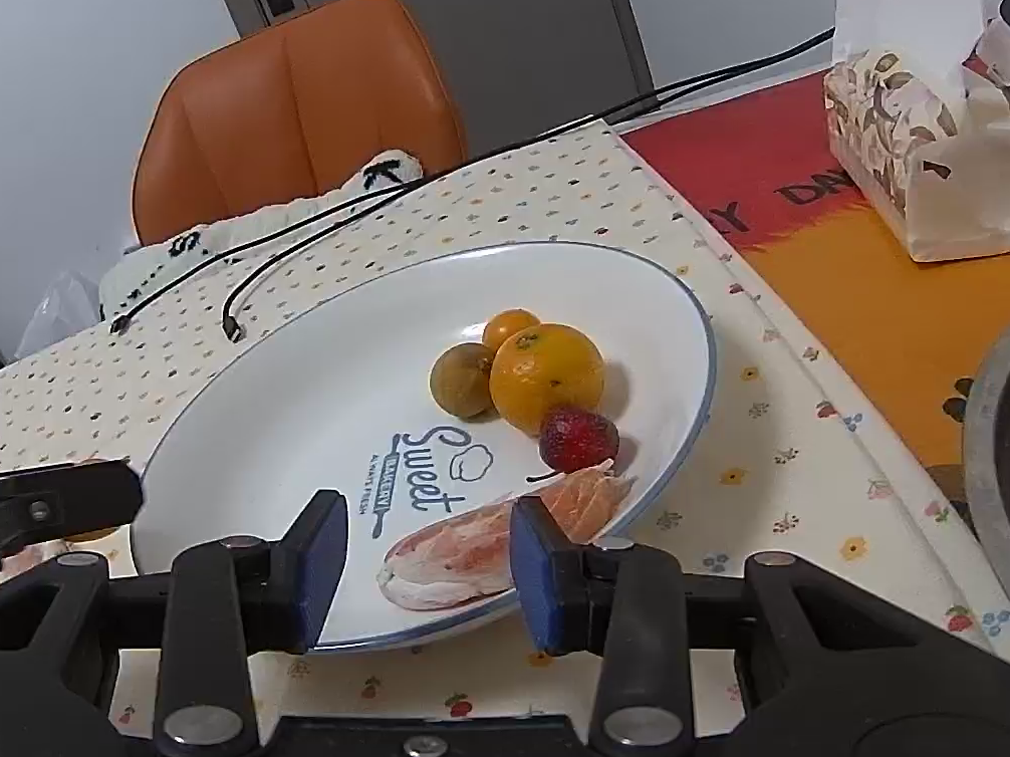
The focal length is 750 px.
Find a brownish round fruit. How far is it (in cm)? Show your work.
Pixel: (462, 367)
Edges: (459, 417), (462, 343)
Span in pixels = √((462 - 459)² + (417 - 343)²) = 74 px
Physical span ≈ 2.7 cm
Distance from the camera = focal length · physical span / span in pixels = 750 · 2.7 / 74 = 27.4 cm
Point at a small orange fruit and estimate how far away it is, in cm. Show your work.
Pixel: (545, 367)
Edges: (492, 399), (598, 352)
Span in pixels = √((598 - 492)² + (399 - 352)²) = 116 px
Physical span ≈ 3.9 cm
Distance from the camera = focal length · physical span / span in pixels = 750 · 3.9 / 116 = 25.2 cm
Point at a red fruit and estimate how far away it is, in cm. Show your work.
Pixel: (573, 440)
Edges: (538, 440), (618, 440)
Span in pixels = 618 - 538 = 80 px
Physical span ≈ 2.5 cm
Distance from the camera = focal length · physical span / span in pixels = 750 · 2.5 / 80 = 23.4 cm
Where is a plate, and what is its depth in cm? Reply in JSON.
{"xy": [328, 404], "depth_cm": 31.8}
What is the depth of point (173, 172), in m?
0.94
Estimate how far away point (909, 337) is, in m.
0.23
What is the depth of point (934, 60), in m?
0.25
